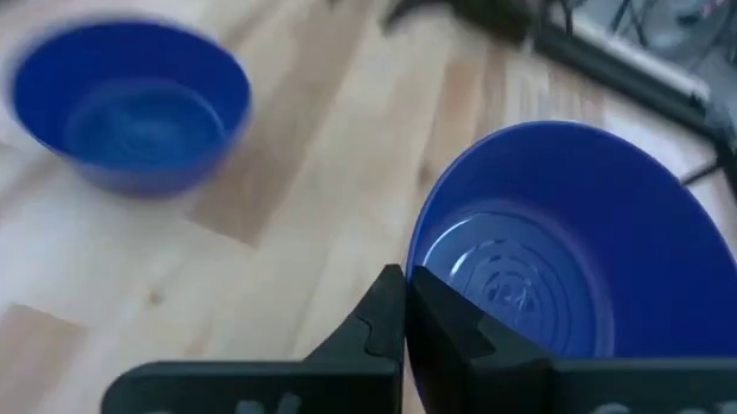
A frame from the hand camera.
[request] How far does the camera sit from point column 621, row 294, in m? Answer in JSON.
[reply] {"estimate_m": 0.148}
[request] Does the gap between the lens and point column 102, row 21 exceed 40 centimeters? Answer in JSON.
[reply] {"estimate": false}
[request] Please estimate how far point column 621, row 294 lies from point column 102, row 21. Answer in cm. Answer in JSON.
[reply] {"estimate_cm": 30.4}
